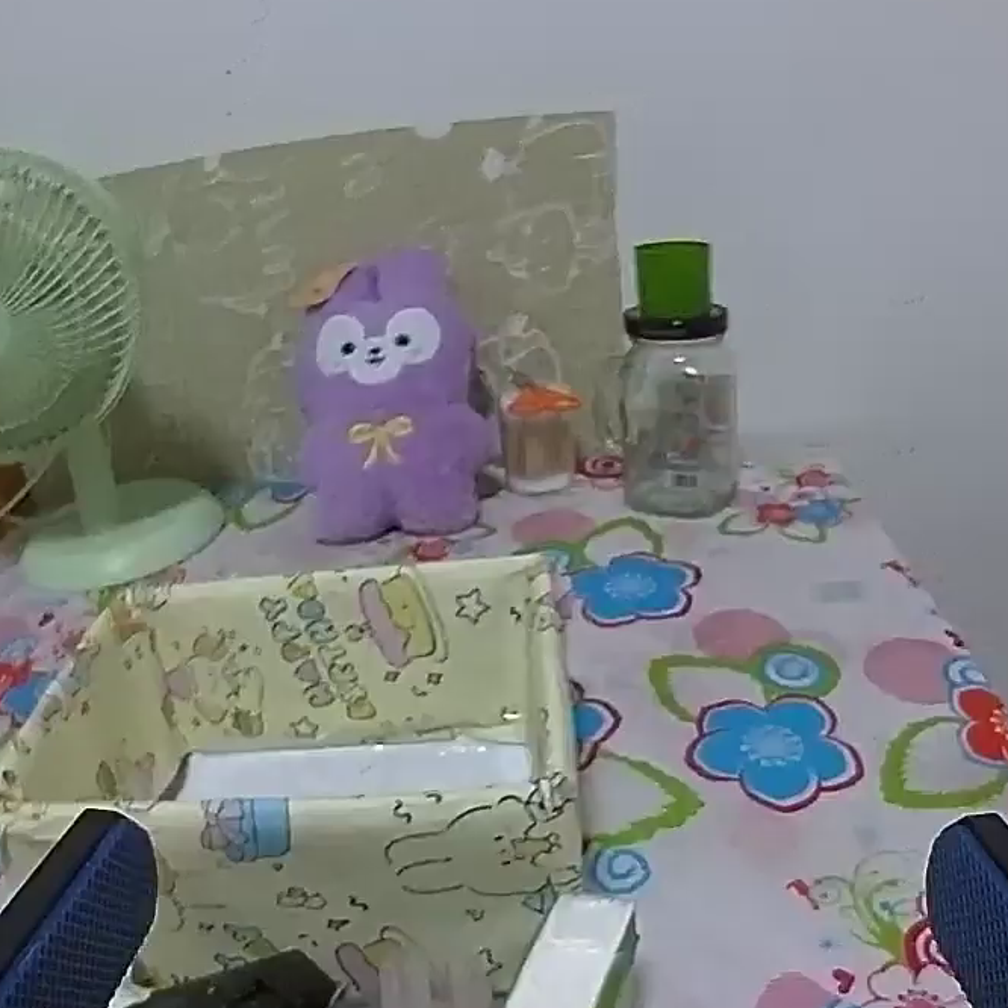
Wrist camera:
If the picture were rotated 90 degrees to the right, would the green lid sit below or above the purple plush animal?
Below.
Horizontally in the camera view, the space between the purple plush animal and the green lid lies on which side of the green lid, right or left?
Left.
